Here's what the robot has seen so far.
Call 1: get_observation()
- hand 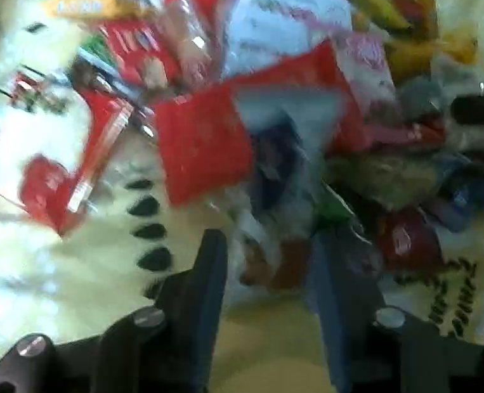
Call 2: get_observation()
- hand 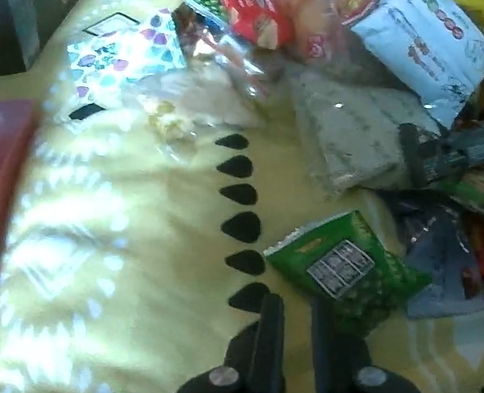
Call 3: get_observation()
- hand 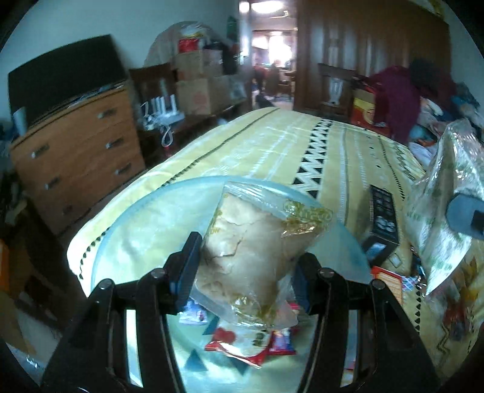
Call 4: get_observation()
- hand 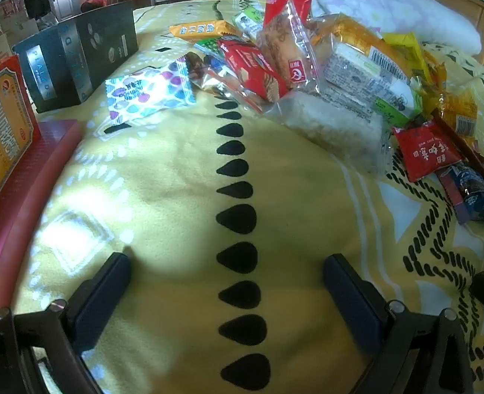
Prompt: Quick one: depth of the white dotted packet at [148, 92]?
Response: From where the picture was taken, the white dotted packet at [148, 92] is about 16cm away.

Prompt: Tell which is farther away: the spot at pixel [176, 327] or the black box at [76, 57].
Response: Of the spot at pixel [176, 327] and the black box at [76, 57], the camera is farther from the black box at [76, 57].

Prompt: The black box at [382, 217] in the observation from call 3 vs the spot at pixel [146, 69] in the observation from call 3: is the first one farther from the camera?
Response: No

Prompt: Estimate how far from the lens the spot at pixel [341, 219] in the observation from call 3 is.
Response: The spot at pixel [341, 219] in the observation from call 3 lies at roughly 40cm from the camera.

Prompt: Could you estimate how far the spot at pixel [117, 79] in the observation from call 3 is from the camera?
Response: The z-distance from the camera to the spot at pixel [117, 79] in the observation from call 3 is 81cm.

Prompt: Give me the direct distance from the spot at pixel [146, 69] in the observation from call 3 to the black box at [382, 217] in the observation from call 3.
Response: distance from the spot at pixel [146, 69] in the observation from call 3 to the black box at [382, 217] in the observation from call 3 is roughly 166cm

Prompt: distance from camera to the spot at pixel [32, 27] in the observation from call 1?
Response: The distance from the camera to the spot at pixel [32, 27] in the observation from call 1 is 33cm.

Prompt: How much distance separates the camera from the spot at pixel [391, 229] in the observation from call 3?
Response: From the lens, the spot at pixel [391, 229] in the observation from call 3 is about 26cm away.

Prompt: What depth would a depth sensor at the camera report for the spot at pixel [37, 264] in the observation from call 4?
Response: The distance from the camera to the spot at pixel [37, 264] in the observation from call 4 is 8cm.

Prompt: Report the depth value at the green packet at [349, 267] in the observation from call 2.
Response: The green packet at [349, 267] in the observation from call 2 is at a depth of 14cm.

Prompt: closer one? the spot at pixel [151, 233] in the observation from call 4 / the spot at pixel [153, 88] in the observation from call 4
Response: From the camera's viewpoint, the closer of the spot at pixel [151, 233] in the observation from call 4 and the spot at pixel [153, 88] in the observation from call 4 is the spot at pixel [151, 233] in the observation from call 4.

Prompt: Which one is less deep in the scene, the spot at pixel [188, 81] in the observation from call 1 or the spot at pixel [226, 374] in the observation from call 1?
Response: For the spot at pixel [188, 81] in the observation from call 1 versus the spot at pixel [226, 374] in the observation from call 1, closer to the camera is the spot at pixel [226, 374] in the observation from call 1.

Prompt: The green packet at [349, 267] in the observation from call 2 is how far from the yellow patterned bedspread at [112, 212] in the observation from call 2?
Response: Measured point to point, the yellow patterned bedspread at [112, 212] in the observation from call 2 and the green packet at [349, 267] in the observation from call 2 are 11cm apart.

